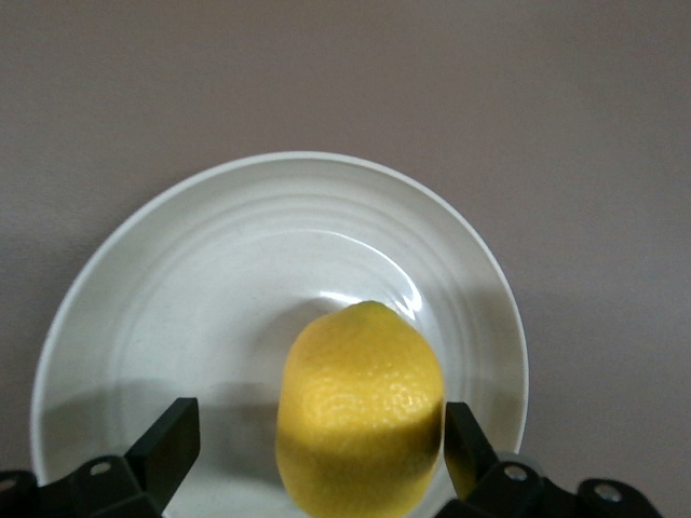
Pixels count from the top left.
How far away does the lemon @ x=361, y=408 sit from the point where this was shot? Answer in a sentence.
I'd say 13.0 cm.
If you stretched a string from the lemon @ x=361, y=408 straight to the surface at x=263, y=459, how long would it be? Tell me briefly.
Somewhere around 6.9 cm.
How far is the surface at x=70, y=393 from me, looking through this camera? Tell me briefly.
Around 14.5 cm.
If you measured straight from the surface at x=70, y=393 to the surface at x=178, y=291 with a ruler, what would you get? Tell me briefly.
Looks like 5.0 cm.
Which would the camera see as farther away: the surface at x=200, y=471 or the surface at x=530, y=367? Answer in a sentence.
The surface at x=530, y=367 is the farther one.
